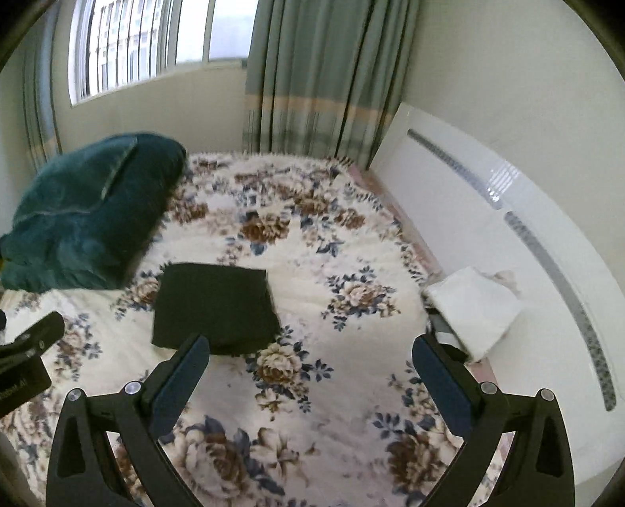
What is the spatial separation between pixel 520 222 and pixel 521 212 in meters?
0.028

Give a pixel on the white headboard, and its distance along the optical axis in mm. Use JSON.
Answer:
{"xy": [490, 233], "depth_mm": 572}

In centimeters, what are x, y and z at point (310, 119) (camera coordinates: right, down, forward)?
(-1.3, -76.4, 124.5)

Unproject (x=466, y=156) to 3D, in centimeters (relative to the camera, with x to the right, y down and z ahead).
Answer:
(52.3, -34.0, 66.9)

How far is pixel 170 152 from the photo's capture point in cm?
92.9

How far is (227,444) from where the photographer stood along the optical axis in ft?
1.170

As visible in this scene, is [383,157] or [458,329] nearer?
[458,329]

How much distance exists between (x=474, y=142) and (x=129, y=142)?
1.323 m

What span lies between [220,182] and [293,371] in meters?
0.818

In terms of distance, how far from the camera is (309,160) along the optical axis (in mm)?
1273

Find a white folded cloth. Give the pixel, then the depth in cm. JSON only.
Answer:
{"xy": [474, 309], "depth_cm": 51.4}

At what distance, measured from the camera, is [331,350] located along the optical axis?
1.820 feet

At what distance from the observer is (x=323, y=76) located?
105.7 cm

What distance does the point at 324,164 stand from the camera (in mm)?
1273

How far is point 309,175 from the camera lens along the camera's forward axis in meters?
1.140

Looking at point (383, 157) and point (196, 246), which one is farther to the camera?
point (383, 157)

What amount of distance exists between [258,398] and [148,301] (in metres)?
0.388

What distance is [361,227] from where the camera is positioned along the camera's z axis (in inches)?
35.93

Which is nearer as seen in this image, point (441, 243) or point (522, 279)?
point (522, 279)
